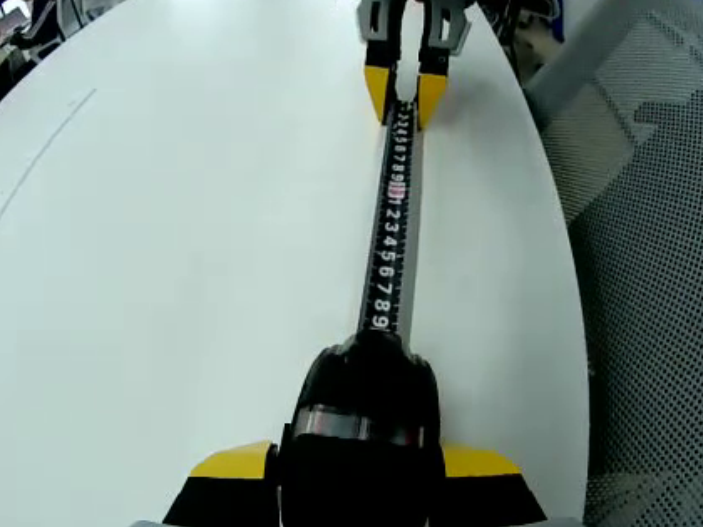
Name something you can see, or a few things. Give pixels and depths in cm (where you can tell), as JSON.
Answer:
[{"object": "blade", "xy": [389, 231], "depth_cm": 21.6}, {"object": "tape measure case", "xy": [359, 434], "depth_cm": 8.2}, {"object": "mesh chair", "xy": [695, 266]}]

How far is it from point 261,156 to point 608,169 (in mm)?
285

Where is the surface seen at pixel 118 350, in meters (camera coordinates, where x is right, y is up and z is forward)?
(-0.156, -0.056, 0.194)

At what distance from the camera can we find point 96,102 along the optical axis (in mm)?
391

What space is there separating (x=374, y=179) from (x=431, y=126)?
7.8 centimetres

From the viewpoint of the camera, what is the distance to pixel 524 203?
22.6 cm

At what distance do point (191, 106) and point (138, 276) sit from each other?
0.21m

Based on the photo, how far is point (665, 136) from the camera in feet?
0.57

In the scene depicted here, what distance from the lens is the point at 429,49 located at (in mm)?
231

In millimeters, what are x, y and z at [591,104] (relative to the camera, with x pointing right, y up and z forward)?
(224, 154, 255)

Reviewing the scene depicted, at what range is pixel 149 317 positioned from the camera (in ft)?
0.67

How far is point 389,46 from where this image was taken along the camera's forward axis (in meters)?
0.24

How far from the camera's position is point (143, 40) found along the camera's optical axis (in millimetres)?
515

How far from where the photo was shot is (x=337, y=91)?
308mm

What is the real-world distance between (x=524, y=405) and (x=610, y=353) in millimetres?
86

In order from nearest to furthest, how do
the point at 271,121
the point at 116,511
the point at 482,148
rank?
the point at 116,511, the point at 482,148, the point at 271,121

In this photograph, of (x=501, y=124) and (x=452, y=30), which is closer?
(x=452, y=30)

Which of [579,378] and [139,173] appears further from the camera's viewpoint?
[139,173]
